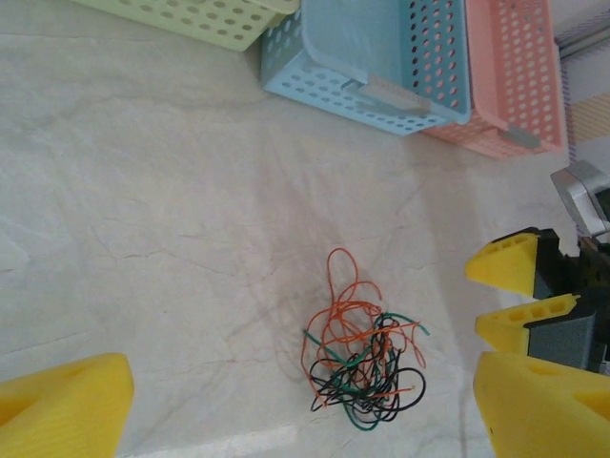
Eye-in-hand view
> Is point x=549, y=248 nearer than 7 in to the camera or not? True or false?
false
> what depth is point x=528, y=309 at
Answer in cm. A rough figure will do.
about 25 cm
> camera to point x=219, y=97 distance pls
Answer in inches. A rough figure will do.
about 13 in
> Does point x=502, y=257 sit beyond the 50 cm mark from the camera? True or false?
false
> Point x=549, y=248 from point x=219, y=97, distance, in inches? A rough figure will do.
about 12 in
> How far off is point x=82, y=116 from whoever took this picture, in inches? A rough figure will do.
about 10 in
